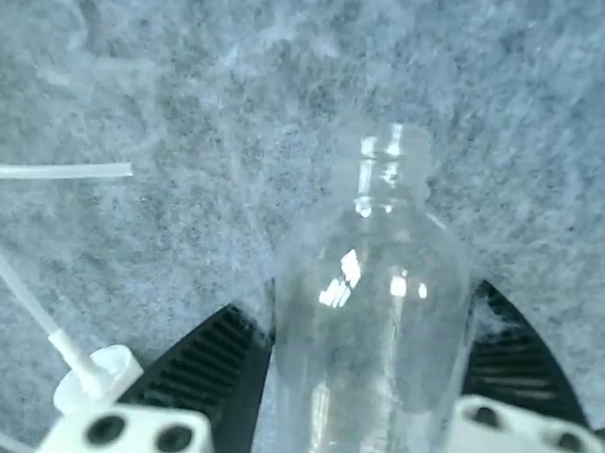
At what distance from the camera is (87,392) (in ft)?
0.399

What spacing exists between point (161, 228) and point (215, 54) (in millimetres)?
47

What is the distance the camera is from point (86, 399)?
4.72 inches

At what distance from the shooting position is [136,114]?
0.332 ft

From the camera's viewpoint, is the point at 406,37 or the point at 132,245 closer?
the point at 406,37

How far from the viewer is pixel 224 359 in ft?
0.317

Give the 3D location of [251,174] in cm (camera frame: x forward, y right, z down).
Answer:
(10.6, -1.2, -1.3)

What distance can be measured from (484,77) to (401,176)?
0.027 m

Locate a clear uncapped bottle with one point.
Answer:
[373,293]

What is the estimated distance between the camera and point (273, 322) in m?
0.112

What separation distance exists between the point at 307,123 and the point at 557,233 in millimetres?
69

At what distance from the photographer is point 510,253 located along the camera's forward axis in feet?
0.365

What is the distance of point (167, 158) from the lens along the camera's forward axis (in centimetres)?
10.5

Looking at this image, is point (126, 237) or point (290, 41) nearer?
point (290, 41)

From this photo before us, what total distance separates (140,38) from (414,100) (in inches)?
2.45

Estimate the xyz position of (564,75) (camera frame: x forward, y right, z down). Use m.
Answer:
(0.092, 0.057, -0.033)

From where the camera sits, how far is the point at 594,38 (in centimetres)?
8.9

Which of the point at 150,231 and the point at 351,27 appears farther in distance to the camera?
the point at 150,231
